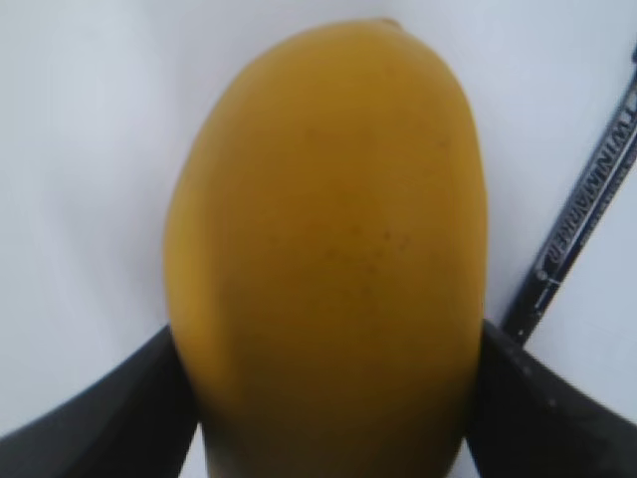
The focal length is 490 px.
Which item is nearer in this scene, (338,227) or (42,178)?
(338,227)

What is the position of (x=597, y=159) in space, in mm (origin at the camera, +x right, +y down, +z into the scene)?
(86, -19, 153)

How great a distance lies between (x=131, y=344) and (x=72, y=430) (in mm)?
95

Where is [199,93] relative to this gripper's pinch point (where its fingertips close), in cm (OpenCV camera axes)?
(-3.7, -6.9, 2.1)

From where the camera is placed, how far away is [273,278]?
0.270 feet

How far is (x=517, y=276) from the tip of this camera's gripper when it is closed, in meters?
0.081

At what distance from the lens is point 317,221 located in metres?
0.082

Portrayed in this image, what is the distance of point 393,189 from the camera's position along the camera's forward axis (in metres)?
0.084

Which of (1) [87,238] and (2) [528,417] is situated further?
(1) [87,238]

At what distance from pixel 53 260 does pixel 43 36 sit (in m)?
0.065

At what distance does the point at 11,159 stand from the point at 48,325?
54 mm

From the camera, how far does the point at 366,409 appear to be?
3.37 inches

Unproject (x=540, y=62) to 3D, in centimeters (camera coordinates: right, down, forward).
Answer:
(6.6, -4.7, 14.7)

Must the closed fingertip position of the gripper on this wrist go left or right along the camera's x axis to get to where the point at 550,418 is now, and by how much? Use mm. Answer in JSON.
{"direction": "right", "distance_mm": 34}

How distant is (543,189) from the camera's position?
15.9cm

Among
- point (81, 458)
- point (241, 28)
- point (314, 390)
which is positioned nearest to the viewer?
point (81, 458)

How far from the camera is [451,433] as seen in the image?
96 millimetres

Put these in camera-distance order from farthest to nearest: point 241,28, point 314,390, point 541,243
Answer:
point 541,243, point 241,28, point 314,390

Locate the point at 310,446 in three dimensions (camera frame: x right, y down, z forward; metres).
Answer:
(-0.002, 0.040, 0.087)

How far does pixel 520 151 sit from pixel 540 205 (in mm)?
20

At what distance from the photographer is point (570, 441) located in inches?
2.75

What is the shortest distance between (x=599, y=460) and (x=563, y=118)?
0.115m

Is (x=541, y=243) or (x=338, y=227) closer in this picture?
(x=338, y=227)

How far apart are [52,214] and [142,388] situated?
8.6 centimetres

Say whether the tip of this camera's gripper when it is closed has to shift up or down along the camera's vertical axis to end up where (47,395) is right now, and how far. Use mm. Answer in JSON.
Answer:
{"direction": "down", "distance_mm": 27}

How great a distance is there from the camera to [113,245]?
0.502 ft

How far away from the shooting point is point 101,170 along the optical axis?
0.479 feet
